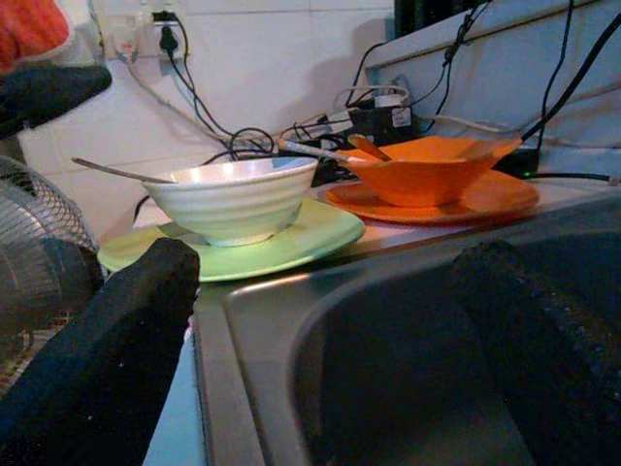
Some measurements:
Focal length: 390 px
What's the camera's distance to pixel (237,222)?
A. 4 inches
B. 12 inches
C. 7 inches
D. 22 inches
B. 12 inches
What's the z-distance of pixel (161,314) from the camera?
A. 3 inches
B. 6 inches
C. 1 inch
A. 3 inches
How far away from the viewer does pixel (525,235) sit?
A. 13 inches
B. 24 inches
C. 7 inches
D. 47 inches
A. 13 inches
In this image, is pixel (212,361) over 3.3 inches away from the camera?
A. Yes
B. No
A. Yes
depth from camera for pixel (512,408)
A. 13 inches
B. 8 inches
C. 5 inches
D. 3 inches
D. 3 inches
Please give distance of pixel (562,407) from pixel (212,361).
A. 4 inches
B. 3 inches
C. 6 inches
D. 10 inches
C. 6 inches
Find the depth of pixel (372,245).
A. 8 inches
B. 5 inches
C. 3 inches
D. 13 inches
D. 13 inches
